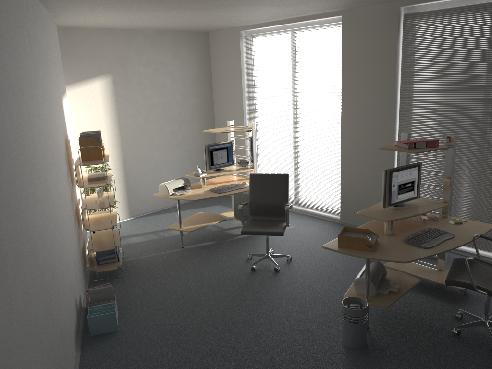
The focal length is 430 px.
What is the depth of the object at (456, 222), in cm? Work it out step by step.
Edges: (448, 222), (462, 222)
Real size ≈ 13.8 cm
Size in the image = 462 - 448 = 14 px
Depth = focal length × real size / size in the image = 430 × 13.8 / 14 = 423.9 cm
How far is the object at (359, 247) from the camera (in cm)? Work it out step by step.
Edges: (337, 245), (375, 248)
Real size ≈ 33.5 cm
Size in the image = √((375 - 337)² + (248 - 245)²) = 38 px
Depth = focal length × real size / size in the image = 430 × 33.5 / 38 = 379.1 cm
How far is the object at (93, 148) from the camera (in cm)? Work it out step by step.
Edges: (79, 148), (103, 148)
Real size ≈ 27.8 cm
Size in the image = 103 - 79 = 24 px
Depth = focal length × real size / size in the image = 430 × 27.8 / 24 = 498.1 cm
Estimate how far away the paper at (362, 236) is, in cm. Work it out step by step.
Edges: (344, 231), (376, 240)
Real size ≈ 29.1 cm
Size in the image = √((376 - 344)² + (240 - 231)²) = 33 px
Depth = focal length × real size / size in the image = 430 × 29.1 / 33 = 379.2 cm
